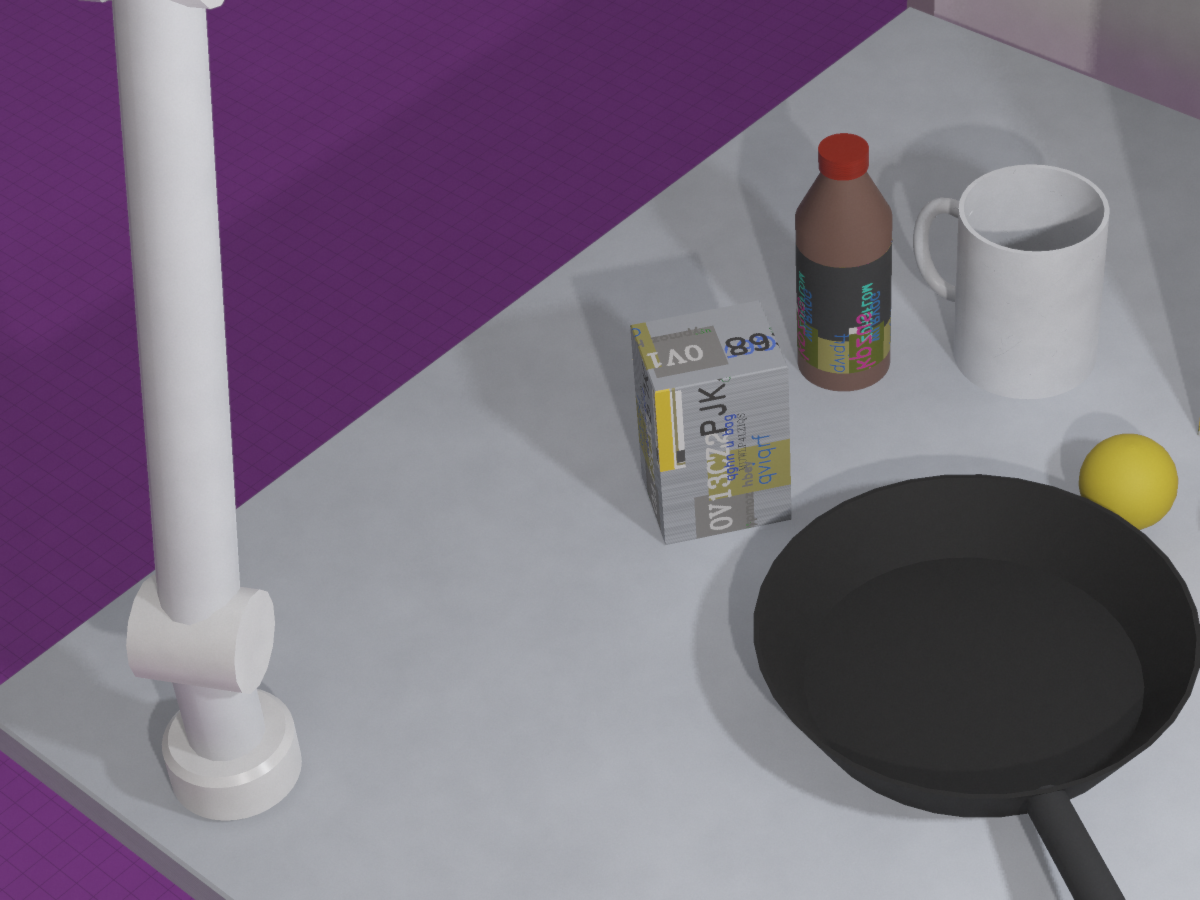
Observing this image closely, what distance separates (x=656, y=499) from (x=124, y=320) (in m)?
1.668

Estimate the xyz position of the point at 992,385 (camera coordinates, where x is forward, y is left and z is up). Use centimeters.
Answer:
(153.2, -24.4, 4.0)

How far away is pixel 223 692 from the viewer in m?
1.277

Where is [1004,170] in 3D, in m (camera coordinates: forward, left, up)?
(1.516, -0.249, 0.172)

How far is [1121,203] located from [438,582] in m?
0.557

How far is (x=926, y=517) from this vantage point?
1422mm

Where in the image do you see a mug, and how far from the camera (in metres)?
(1019, 294), 1.476 metres

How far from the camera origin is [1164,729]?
1.269 meters

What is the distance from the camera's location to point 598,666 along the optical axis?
4.557 feet

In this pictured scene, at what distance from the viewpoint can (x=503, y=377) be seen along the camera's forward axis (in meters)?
1.579

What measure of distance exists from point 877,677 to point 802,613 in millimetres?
57

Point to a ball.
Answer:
(1130,478)

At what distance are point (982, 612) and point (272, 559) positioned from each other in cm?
42.0

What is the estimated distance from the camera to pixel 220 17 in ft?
11.446

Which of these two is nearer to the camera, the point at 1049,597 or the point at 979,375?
the point at 1049,597

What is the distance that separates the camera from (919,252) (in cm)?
155.8

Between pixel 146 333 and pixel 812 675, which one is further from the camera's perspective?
pixel 812 675

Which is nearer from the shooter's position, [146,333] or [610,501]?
[146,333]

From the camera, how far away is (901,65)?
180.8 centimetres
